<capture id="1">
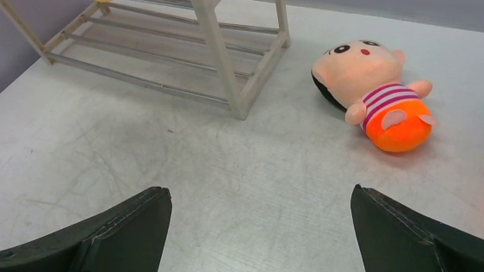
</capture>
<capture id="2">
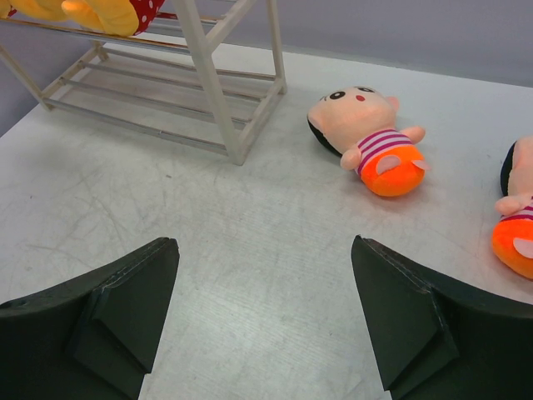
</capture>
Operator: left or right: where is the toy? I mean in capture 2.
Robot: right
